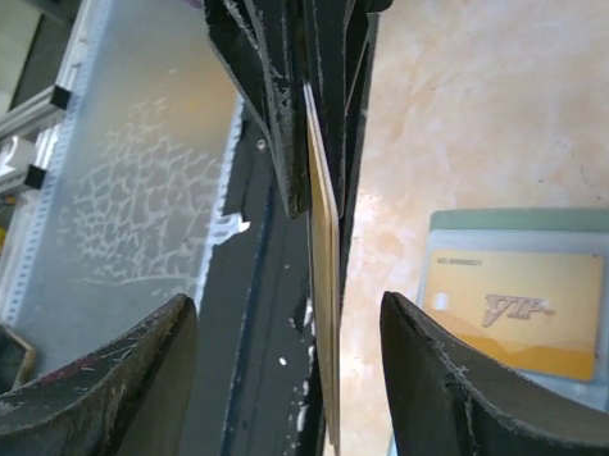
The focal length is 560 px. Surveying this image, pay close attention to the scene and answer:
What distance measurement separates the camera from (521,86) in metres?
0.306

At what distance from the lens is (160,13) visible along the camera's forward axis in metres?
0.651

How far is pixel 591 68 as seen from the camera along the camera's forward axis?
0.921ft

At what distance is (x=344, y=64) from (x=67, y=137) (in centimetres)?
68.1

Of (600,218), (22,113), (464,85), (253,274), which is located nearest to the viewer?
(600,218)

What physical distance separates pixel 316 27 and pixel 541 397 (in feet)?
0.286

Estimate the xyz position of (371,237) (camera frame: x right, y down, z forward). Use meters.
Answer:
(0.041, 0.006, 0.343)

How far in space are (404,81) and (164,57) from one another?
0.338m

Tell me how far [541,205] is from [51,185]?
0.616 m

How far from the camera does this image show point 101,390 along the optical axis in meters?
0.082

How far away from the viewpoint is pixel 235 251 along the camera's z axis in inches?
16.42

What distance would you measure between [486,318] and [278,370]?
0.147m

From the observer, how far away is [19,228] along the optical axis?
73.0 centimetres

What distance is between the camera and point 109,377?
8.8 cm

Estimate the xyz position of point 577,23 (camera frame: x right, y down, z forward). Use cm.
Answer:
(14.6, -10.9, 29.5)

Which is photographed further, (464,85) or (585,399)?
(464,85)

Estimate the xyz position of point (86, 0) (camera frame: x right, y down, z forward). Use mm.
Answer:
(-341, -355, 860)

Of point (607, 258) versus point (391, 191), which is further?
point (391, 191)

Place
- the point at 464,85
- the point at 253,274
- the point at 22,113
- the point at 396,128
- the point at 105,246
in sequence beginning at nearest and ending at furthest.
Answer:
the point at 464,85 → the point at 396,128 → the point at 253,274 → the point at 105,246 → the point at 22,113

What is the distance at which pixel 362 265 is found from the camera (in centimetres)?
34.1

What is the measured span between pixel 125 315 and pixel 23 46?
4561mm

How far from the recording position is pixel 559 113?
0.285 metres

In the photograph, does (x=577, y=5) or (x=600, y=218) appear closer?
(x=600, y=218)
